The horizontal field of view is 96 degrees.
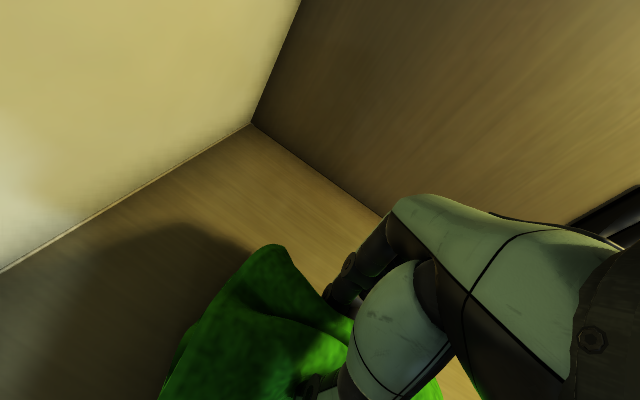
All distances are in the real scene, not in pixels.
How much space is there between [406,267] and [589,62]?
0.26m

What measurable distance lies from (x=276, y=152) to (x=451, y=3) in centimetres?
21.7

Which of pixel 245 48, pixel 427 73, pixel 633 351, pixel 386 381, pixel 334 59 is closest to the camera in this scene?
pixel 633 351

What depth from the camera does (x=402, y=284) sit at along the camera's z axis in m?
0.09

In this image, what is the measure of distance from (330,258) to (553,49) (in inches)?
9.87

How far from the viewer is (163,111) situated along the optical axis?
0.623ft

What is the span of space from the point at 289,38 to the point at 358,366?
29.2cm

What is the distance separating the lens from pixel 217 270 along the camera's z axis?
21.2cm

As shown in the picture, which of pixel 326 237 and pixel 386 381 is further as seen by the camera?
pixel 326 237

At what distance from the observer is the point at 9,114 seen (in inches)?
4.27

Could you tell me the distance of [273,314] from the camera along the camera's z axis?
155 mm

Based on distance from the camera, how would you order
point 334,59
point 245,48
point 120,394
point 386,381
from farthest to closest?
point 334,59 → point 245,48 → point 120,394 → point 386,381

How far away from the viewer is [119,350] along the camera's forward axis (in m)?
0.16

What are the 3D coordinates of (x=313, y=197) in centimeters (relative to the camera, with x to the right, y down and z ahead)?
(-0.7, -0.3, 32.1)

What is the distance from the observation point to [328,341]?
5.66 inches

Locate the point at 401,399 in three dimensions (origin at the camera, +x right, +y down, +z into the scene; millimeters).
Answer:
(25, 62, 89)

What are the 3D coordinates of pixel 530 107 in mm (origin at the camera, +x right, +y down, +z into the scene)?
(184, -81, 250)

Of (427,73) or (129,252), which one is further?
(427,73)

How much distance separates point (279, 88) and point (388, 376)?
0.978 ft

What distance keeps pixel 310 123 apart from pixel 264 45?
0.310 feet

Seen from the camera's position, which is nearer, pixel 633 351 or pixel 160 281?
pixel 633 351

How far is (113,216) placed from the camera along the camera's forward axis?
0.20m

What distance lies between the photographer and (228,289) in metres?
0.15
